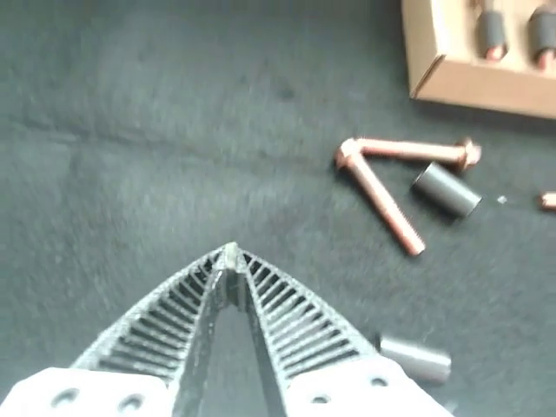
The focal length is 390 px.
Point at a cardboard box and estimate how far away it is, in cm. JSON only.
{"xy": [448, 73], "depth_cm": 23.2}
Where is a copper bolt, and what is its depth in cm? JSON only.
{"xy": [348, 156], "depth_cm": 21.9}
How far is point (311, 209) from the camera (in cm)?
21.8
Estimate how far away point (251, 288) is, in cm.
10.8
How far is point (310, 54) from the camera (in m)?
0.262
